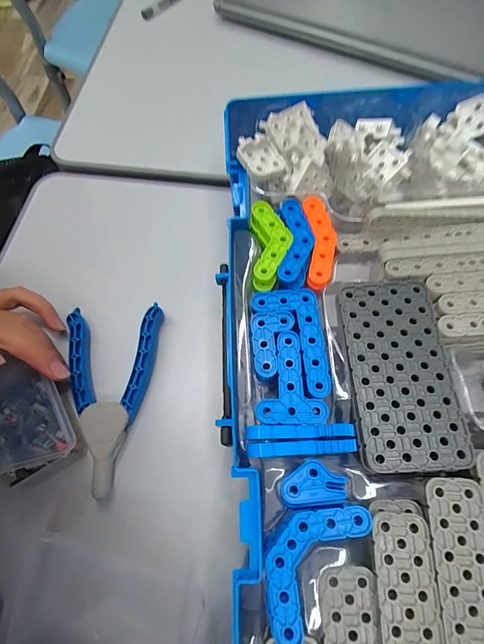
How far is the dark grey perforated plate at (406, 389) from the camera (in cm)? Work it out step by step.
Edges: (391, 282), (421, 474)
Physical span across the line of sight: about 10.2 cm
Apparent span = sqrt((421 - 391)^2 + (474 - 282)^2) = 194 px
Focal length: about 360 px
Distance = focal length * physical span / apparent span = 360 * 10.2 / 194 = 18.9 cm
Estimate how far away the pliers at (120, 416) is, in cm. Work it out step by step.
Edges: (82, 314), (93, 496)
Physical span across the line of sight: about 13.0 cm
Apparent span = sqrt((93 - 82)^2 + (496 - 314)^2) = 182 px
Distance = focal length * physical span / apparent span = 360 * 13.0 / 182 = 25.7 cm
